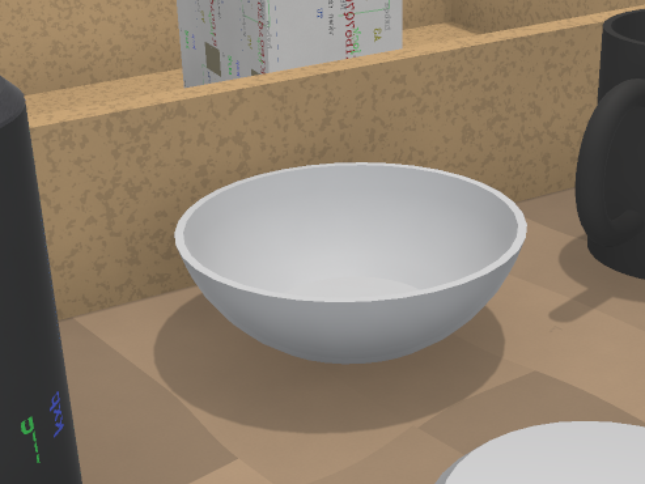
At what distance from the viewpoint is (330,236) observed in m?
0.454

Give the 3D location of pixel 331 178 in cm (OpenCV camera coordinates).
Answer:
(0.4, -2.5, 45.6)

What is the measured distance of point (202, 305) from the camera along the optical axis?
0.439m

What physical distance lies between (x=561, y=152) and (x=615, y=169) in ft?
0.279

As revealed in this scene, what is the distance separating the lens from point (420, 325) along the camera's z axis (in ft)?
1.187

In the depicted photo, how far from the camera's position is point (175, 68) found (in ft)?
2.404

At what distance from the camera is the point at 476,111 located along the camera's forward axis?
0.494 meters

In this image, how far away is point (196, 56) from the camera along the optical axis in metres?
0.629

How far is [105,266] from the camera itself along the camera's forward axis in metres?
0.434

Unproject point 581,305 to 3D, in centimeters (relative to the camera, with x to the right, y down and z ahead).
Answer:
(9.6, 2.3, 42.9)

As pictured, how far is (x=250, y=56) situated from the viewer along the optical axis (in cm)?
55.8

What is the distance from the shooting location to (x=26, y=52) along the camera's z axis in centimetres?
68.3

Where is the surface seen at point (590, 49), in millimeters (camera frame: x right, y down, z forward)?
(117, -84, 513)
